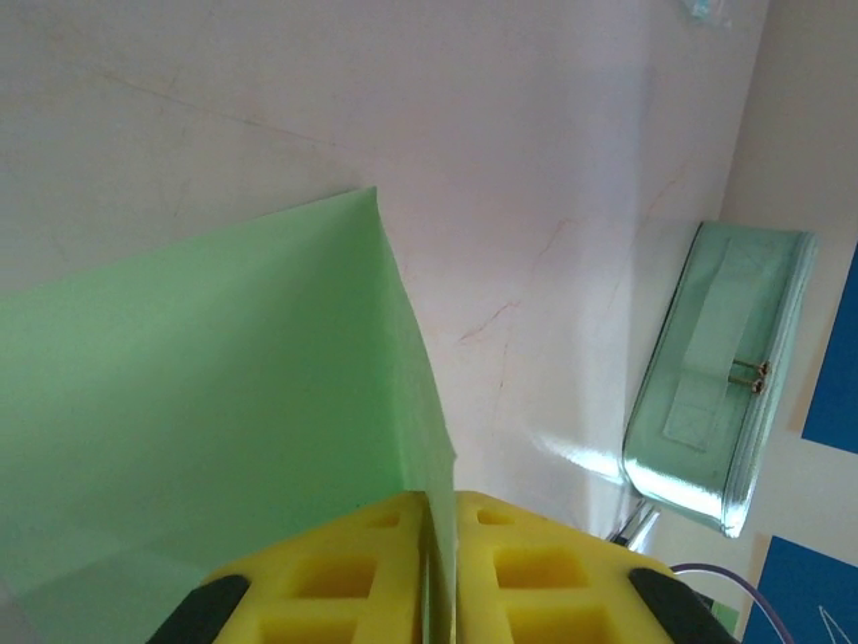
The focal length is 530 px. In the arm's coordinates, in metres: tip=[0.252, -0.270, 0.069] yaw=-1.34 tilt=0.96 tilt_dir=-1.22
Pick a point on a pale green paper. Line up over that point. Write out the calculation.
Pale green paper: at (203, 444)
Going straight down, the gripper lands at: (249, 427)
Offset right in the picture ≈ -0.012 m
Offset up in the picture ≈ 0.001 m
Picture right, in the arm's axes = (cos(yaw), sin(yaw)) = (cos(-1.34), sin(-1.34)) = (0.229, -0.973)
Picture up, in the arm's axes = (-sin(yaw), cos(yaw)) = (0.973, 0.229)
Move = offset right × picture right + offset up × picture up = -0.012 × (0.229, -0.973) + 0.001 × (0.973, 0.229) = (-0.002, 0.012) m
New position = tip + move = (0.252, -0.270) + (-0.002, 0.012) = (0.250, -0.258) m
Distance to move = √((-0.002)² + 0.012²) = 0.012 m
Lined up before moving (within 0.02 m)? 0.012 < 0.02, so yes
